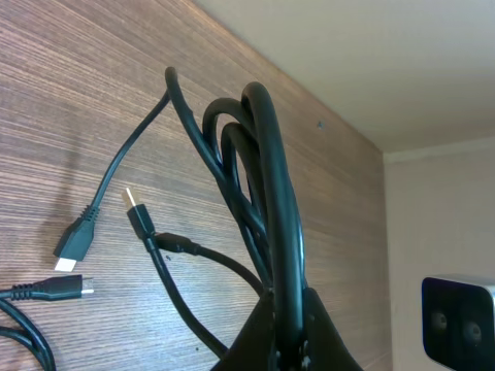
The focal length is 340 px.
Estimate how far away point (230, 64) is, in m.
0.44
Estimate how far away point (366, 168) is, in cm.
80.1
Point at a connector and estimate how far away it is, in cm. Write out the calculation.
Pixel: (77, 236)
Edges: (60, 270), (92, 206)
Size in pixels = sqrt((92 - 60)^2 + (270 - 206)^2) = 72 px
Real size: about 5.3 cm
Distance from the camera = focal length * real size / size in pixels = 340 * 5.3 / 72 = 25.0 cm
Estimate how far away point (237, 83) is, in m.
0.45
